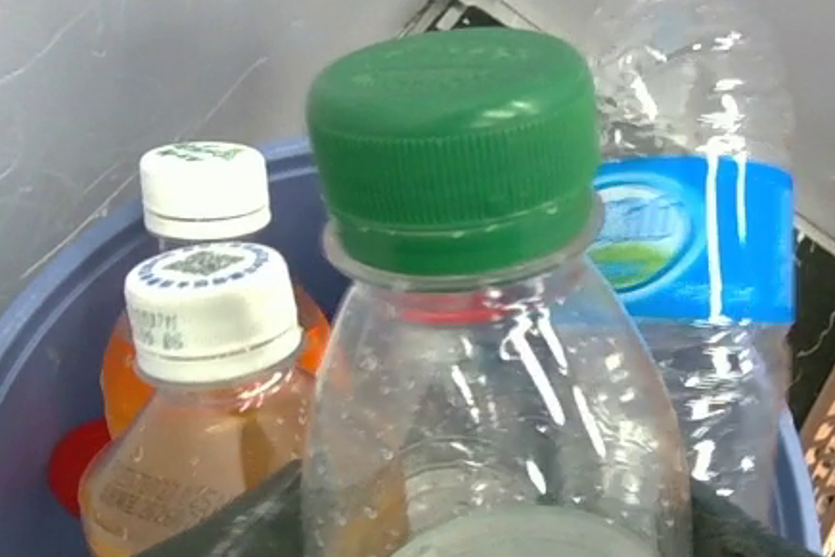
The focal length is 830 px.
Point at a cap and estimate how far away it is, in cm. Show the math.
Location: (452, 113)
Edges: (317, 166), (597, 140)
Span in the image = √((597 - 317)² + (166 - 140)²) = 281 px
Real span ≈ 3.4 cm
Distance = focal length × real span / span in the image = 830 × 3.4 / 281 = 10.0 cm
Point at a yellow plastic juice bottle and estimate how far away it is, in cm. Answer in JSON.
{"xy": [209, 439], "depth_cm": 16.7}
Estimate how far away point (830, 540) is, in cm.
51.2
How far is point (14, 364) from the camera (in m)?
0.20
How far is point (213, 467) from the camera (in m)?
0.17
